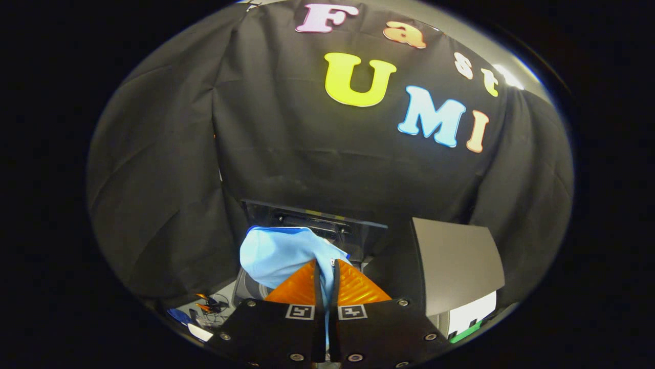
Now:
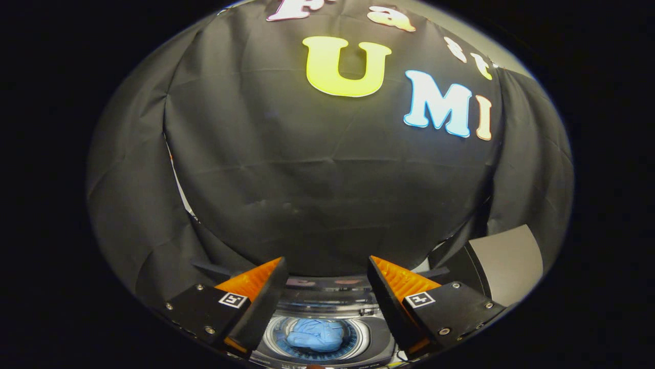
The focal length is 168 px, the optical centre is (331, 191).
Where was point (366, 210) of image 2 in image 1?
[358, 194]
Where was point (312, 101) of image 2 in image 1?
[327, 106]
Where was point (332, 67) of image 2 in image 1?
[345, 81]
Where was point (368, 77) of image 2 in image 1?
[372, 91]
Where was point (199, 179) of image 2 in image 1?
[235, 155]
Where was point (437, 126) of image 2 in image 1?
[426, 135]
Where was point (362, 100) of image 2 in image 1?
[366, 109]
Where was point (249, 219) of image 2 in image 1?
[267, 189]
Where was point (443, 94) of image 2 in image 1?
[436, 108]
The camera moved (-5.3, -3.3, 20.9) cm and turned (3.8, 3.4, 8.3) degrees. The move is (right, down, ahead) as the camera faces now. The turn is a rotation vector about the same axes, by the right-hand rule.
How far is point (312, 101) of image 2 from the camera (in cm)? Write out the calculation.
Match in image 1: (327, 106)
Lens distortion: too large to triangulate
Estimated depth ≈ 48.9 cm
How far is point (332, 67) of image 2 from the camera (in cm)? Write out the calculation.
Match in image 1: (345, 81)
Lens distortion: too large to triangulate
Estimated depth ≈ 42.4 cm
